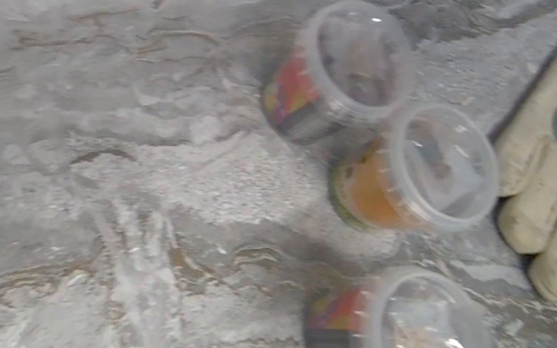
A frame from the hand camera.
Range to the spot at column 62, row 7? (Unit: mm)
273 mm.
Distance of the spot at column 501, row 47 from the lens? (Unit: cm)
47 cm.
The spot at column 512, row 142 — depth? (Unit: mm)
423 mm.
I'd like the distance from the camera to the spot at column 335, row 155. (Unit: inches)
14 in.
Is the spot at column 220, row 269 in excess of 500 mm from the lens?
No.
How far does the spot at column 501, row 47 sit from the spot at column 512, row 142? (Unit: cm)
9 cm.
